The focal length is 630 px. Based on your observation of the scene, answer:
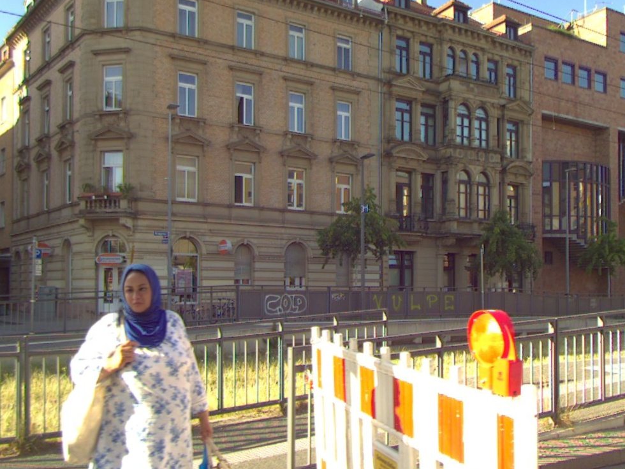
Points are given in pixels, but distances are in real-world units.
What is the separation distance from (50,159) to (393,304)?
21352mm

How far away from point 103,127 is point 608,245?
31.5m

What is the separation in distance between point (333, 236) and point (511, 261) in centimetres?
1696

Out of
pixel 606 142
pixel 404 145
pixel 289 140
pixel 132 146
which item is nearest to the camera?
pixel 132 146

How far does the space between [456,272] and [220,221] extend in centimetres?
1556

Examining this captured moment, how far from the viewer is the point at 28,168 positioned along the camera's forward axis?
35.0 metres

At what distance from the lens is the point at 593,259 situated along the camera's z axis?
4070 centimetres

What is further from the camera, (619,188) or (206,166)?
(619,188)

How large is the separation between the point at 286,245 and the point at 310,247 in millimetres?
1258

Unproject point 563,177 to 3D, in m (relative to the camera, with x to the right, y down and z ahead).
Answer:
(15.57, -3.34, 39.62)

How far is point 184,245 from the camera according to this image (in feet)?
110

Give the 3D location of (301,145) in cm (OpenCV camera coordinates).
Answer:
(-59, -438, 3267)

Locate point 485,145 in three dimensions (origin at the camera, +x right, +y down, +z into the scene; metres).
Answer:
(10.34, -5.07, 38.19)

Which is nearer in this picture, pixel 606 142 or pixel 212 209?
pixel 212 209

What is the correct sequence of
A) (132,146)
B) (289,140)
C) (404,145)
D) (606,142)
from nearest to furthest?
(132,146) < (289,140) < (404,145) < (606,142)

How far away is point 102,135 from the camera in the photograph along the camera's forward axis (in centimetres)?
2857

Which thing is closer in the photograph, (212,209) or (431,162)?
(212,209)

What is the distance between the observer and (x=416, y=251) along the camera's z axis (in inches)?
1437

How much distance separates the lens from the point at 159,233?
94.2 ft

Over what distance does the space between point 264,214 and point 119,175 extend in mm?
7220

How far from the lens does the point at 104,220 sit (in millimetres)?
28349

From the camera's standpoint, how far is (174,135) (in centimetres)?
2914

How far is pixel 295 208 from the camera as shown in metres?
32.5
